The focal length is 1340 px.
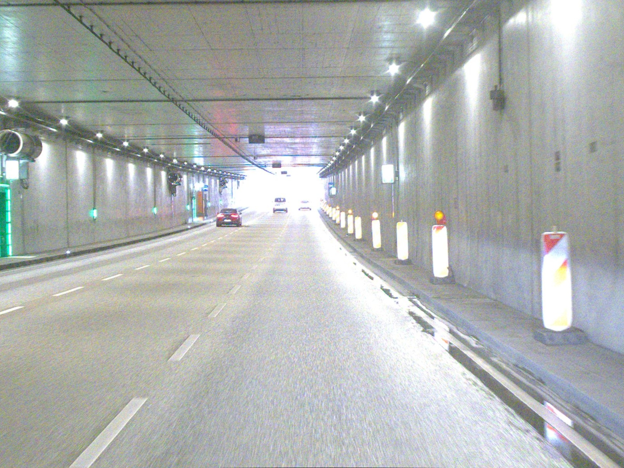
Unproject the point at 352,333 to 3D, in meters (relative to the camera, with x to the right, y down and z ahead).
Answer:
(0.55, 1.33, 17.98)

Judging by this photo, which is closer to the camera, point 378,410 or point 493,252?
point 378,410

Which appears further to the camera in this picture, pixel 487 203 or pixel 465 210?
pixel 465 210

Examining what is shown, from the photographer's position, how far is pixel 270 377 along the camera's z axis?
12.7m

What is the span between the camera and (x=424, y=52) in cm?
2967

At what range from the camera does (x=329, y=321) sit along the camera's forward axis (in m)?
19.7

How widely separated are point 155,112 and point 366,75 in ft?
47.4

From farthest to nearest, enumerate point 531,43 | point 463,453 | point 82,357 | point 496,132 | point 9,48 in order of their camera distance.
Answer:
point 9,48 → point 496,132 → point 531,43 → point 82,357 → point 463,453

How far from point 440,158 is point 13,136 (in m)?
15.6

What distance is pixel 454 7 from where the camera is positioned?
75.7ft

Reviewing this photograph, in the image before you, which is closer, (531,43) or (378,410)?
(378,410)

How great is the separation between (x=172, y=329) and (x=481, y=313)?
4.58m

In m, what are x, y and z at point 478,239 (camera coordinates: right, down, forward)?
(3.09, 0.10, 24.78)

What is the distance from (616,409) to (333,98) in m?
32.3

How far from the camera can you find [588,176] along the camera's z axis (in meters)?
14.8

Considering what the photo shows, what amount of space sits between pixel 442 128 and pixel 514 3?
1279cm

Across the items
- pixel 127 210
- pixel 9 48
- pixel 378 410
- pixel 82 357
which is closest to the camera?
pixel 378 410

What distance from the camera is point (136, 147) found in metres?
71.1

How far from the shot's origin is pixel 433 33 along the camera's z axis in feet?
87.2

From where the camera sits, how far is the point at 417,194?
1562 inches

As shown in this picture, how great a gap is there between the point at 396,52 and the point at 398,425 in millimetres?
20897

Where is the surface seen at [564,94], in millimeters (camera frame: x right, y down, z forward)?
(3059, -1674, 16132)

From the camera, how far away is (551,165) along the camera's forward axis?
17.2 meters
